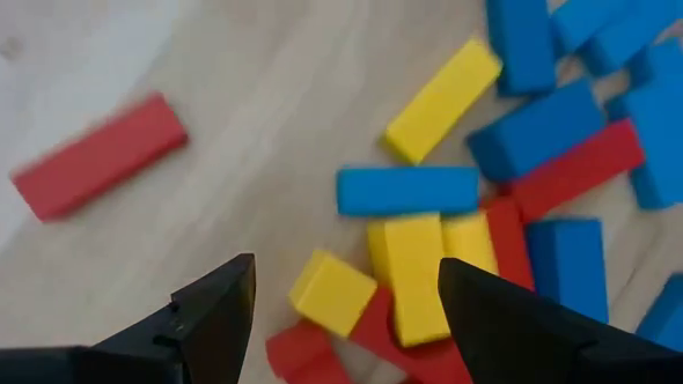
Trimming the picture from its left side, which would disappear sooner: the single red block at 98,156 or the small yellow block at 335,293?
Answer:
the single red block
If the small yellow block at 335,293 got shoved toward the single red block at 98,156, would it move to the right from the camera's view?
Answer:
no
